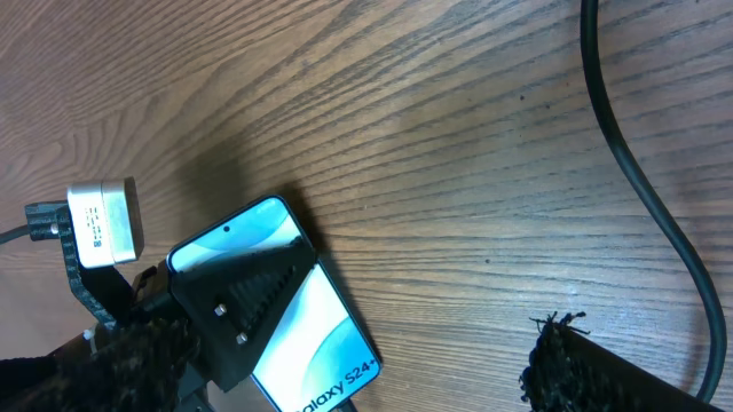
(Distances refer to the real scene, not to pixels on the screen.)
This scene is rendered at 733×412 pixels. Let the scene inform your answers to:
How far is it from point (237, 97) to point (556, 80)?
0.594 feet

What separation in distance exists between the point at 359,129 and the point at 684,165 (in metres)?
0.144

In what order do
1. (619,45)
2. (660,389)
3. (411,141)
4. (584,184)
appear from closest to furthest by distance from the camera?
(660,389)
(619,45)
(584,184)
(411,141)

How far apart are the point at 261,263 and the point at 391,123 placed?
0.106 meters

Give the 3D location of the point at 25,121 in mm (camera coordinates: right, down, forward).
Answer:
(-353, -86, 386)

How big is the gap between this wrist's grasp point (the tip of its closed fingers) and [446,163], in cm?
11.8

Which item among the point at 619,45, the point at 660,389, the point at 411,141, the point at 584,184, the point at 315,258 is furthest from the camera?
the point at 315,258

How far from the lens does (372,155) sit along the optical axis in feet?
0.681

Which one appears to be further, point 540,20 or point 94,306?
point 94,306

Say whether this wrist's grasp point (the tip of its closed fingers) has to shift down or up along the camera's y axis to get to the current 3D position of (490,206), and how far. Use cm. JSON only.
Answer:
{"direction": "up", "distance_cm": 3.4}

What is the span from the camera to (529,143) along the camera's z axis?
0.167 m

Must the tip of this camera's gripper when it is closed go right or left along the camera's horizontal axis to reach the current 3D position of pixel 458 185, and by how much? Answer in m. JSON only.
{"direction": "right", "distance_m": 0.049}

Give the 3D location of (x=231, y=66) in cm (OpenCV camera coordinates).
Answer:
(-8.1, -8.5, 22.8)

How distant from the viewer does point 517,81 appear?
6.27 inches

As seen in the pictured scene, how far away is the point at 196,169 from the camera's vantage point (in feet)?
0.938

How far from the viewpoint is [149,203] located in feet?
1.107

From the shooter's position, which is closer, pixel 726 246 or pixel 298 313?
pixel 726 246

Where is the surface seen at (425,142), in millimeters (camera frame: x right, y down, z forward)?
(32, -32, 190)

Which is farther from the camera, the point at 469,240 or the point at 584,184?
the point at 469,240

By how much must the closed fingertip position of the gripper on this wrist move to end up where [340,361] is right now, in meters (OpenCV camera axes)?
(-0.015, 0.074, 0.162)

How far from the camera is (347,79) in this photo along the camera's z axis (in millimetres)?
196

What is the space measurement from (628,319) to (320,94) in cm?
19.5

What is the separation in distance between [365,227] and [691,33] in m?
0.169

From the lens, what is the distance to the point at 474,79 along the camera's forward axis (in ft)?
0.547

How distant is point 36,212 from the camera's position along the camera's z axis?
0.170m

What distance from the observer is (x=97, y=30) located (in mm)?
273

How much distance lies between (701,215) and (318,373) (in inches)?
8.88
